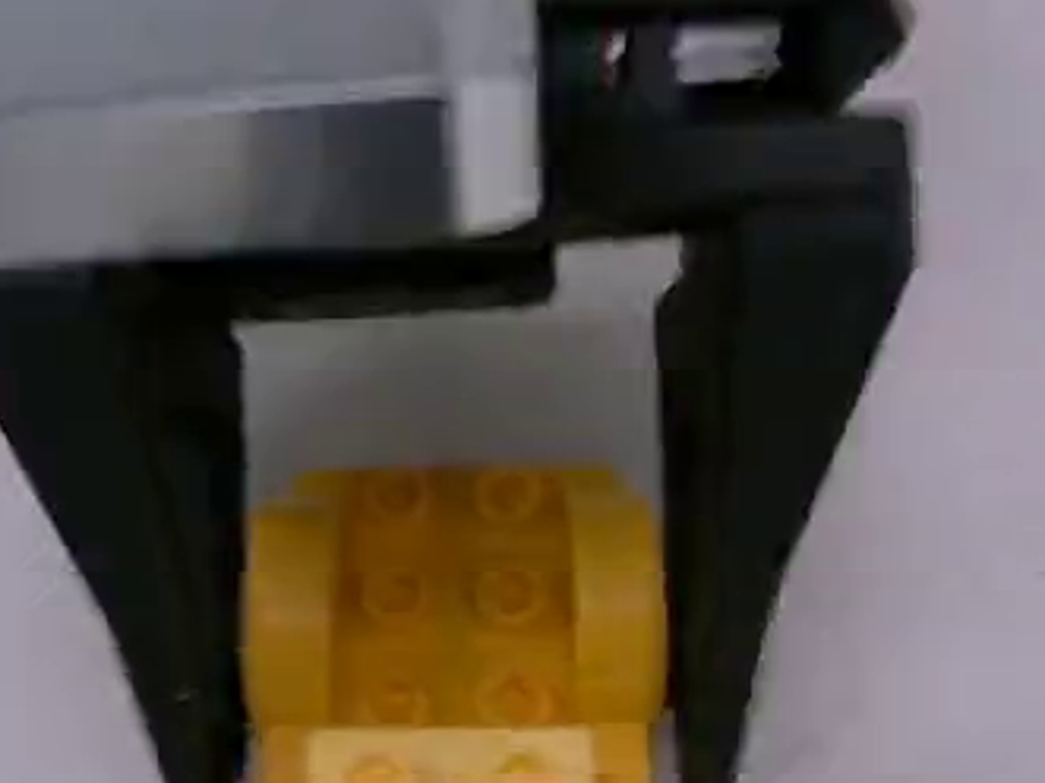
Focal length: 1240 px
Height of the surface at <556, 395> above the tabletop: 0.0 cm.
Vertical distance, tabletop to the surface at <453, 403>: 0.0 cm.
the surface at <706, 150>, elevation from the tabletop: 8.5 cm.
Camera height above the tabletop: 17.7 cm.
